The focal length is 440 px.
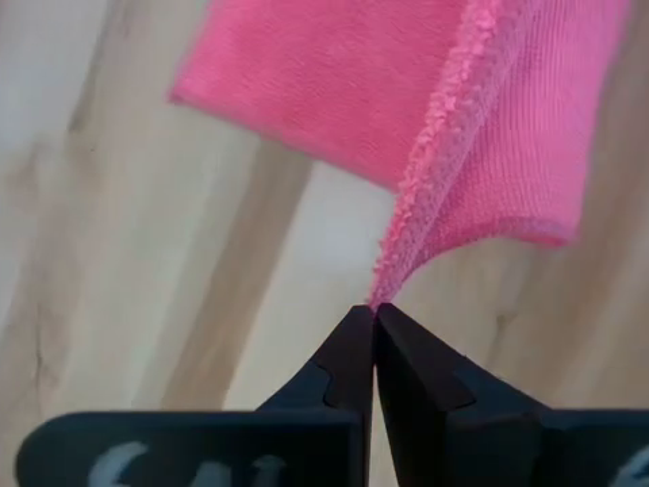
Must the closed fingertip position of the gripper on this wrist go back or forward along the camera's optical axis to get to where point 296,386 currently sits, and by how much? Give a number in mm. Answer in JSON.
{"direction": "back", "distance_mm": 44}

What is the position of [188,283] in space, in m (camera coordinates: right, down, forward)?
(-0.064, 0.019, 0.208)

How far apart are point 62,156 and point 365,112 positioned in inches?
6.21

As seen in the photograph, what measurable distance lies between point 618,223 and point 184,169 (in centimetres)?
18.6

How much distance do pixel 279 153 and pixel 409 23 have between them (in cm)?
7.7

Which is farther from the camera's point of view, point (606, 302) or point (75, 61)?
point (75, 61)

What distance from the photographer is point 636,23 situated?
0.535 ft

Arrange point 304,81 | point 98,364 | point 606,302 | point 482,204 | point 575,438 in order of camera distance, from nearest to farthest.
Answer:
point 575,438
point 482,204
point 606,302
point 304,81
point 98,364

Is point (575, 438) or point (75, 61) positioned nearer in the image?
point (575, 438)

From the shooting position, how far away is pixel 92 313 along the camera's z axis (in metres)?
0.221

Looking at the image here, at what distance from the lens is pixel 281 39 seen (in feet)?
0.641

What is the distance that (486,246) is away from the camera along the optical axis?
17.6cm

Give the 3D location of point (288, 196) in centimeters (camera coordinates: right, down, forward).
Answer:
(-1.6, -2.1, 19.6)

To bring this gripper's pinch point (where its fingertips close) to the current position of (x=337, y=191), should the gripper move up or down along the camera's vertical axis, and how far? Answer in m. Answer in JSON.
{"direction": "up", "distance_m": 0.043}

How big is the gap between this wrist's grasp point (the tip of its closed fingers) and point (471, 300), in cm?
8.3

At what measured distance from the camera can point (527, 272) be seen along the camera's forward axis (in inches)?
6.76

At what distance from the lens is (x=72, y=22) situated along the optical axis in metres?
0.225

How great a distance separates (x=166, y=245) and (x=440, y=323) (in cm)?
13.1

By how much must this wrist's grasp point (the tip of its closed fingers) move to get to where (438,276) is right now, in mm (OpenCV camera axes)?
(36, -7, 71)

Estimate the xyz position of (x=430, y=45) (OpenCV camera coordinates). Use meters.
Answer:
(0.044, -0.081, 0.179)

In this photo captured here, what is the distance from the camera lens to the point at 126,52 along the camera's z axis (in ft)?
0.712

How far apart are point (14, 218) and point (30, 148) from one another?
0.126ft

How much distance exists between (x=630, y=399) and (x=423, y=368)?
14.1 centimetres

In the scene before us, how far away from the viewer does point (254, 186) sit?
0.200 meters

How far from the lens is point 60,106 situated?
0.226 meters

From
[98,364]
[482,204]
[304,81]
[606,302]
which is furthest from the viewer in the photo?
[98,364]

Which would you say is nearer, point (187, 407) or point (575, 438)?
point (575, 438)
